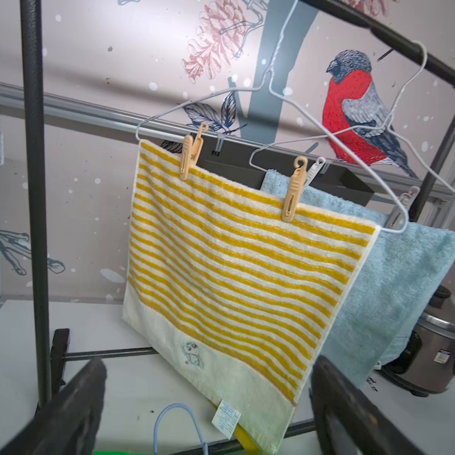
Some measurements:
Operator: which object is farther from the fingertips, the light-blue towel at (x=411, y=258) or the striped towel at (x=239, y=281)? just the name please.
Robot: the light-blue towel
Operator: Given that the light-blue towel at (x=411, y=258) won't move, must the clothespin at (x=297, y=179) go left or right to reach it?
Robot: right
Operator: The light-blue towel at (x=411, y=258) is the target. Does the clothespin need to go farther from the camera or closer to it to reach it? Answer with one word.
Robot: farther
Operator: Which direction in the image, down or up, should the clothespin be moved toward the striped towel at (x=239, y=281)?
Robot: down
